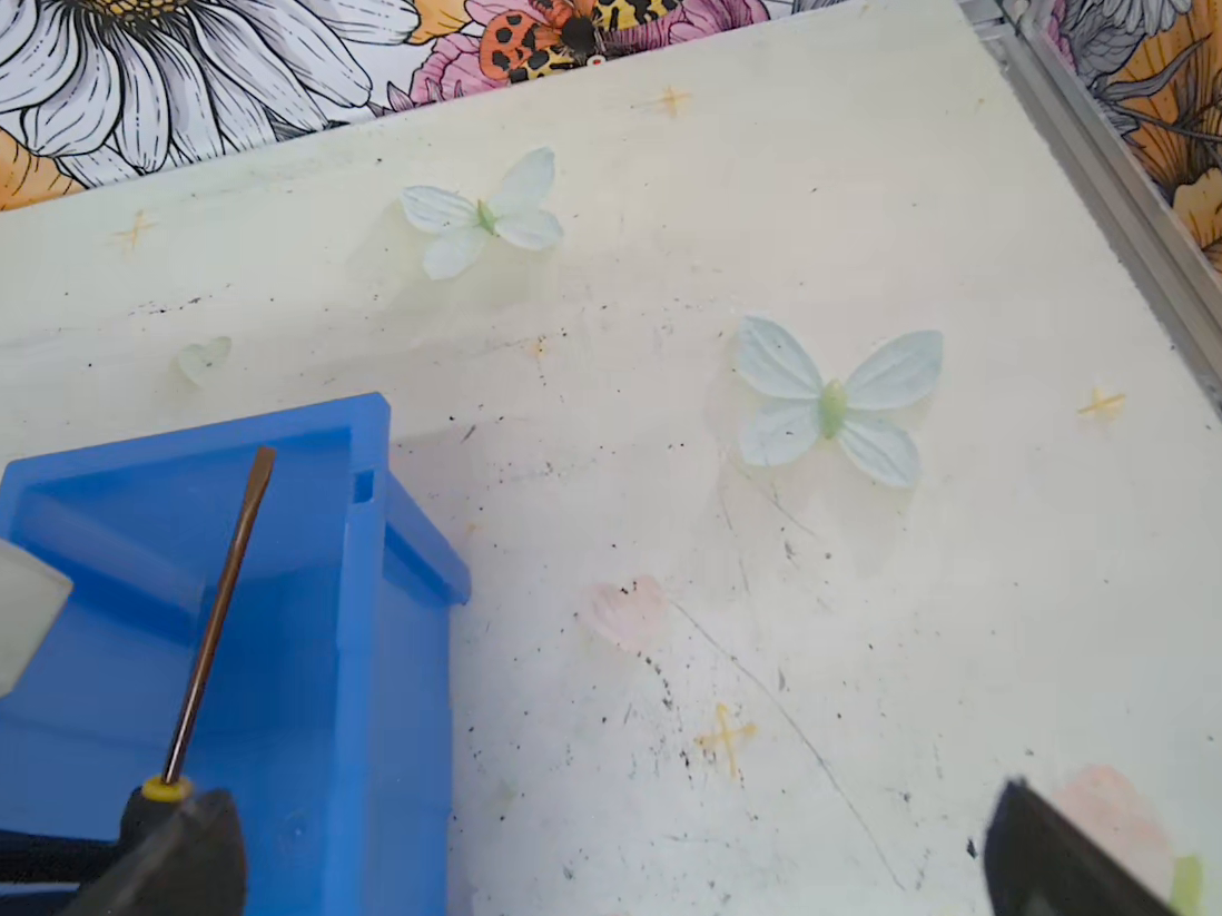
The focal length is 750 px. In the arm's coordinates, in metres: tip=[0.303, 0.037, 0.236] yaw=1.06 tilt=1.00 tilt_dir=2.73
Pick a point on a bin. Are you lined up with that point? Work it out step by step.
Bin: pixel (351, 658)
Where the gripper would land if it went straight down: (698, 848)
Offset right in the picture ~ -0.099 m
Offset up in the picture ~ 0.049 m
Picture right, in the arm's axes = (cos(yaw), sin(yaw)) = (cos(1.06), sin(1.06)) = (0.489, 0.872)
Picture up, in the arm's axes = (-sin(yaw), cos(yaw)) = (-0.872, 0.489)
Move = offset right * picture right + offset up * picture up = -0.099 * (0.489, 0.872) + 0.049 * (-0.872, 0.489) = (-0.091, -0.062) m
Target = tip + move = (0.303, 0.037) + (-0.091, -0.062) = (0.212, -0.025) m
Distance to move = sqrt((-0.091)**2 + (-0.062)**2) = 0.110 m
Lined up (within 0.02 m)? 0.110 >= 0.02, so no
